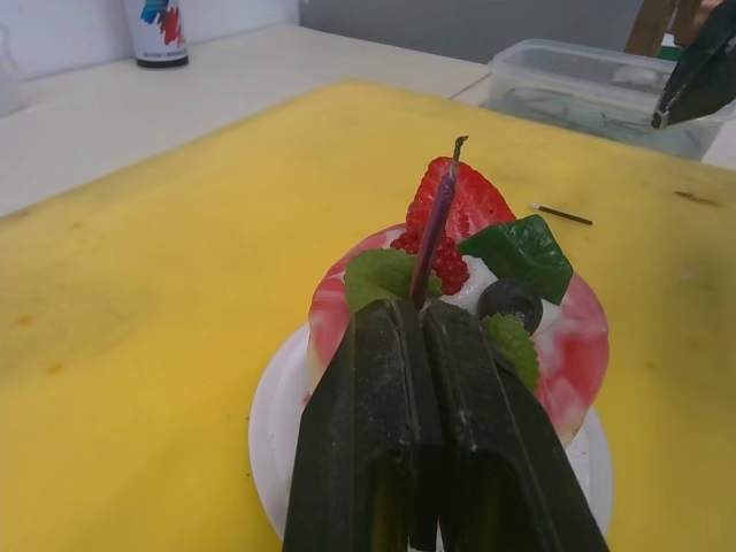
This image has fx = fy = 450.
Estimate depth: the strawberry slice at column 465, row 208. 12.5 cm
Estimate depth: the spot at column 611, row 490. 14.2 cm
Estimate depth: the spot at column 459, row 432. 5.8 cm
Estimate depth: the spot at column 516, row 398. 6.4 cm
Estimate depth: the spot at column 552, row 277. 10.9 cm
